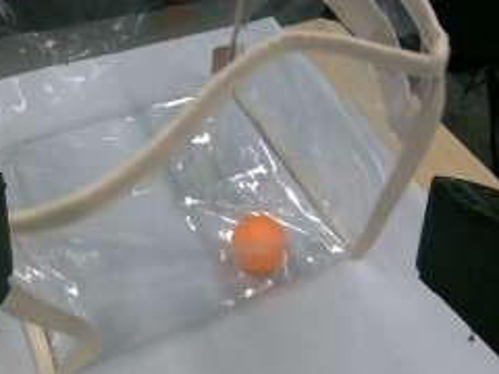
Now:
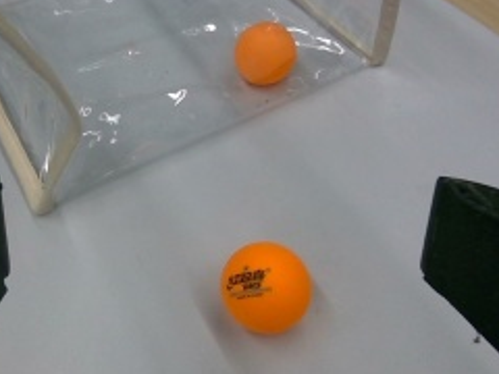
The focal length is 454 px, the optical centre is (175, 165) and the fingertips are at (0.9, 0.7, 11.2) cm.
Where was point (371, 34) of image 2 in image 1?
[358, 226]
